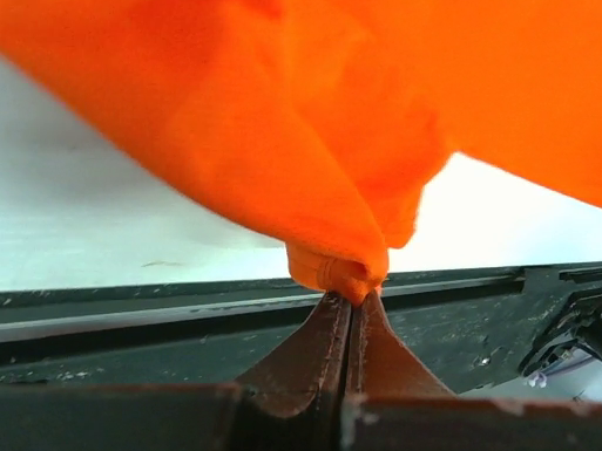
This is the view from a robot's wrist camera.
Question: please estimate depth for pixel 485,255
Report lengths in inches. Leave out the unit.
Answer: 12.3

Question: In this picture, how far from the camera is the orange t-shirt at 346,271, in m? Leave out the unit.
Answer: 0.143

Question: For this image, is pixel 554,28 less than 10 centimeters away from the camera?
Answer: No.

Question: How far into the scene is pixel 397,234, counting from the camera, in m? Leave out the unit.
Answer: 0.240

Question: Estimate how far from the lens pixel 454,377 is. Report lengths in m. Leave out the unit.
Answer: 0.418

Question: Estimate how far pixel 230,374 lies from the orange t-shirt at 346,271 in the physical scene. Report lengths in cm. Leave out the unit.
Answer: 13.9

